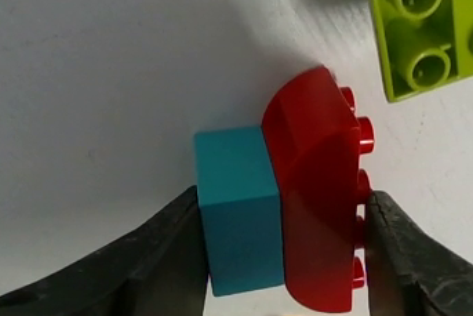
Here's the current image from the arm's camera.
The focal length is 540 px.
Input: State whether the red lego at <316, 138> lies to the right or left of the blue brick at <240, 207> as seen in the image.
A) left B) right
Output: B
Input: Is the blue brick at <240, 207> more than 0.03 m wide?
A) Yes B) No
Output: B
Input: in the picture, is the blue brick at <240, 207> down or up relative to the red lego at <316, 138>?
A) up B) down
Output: B
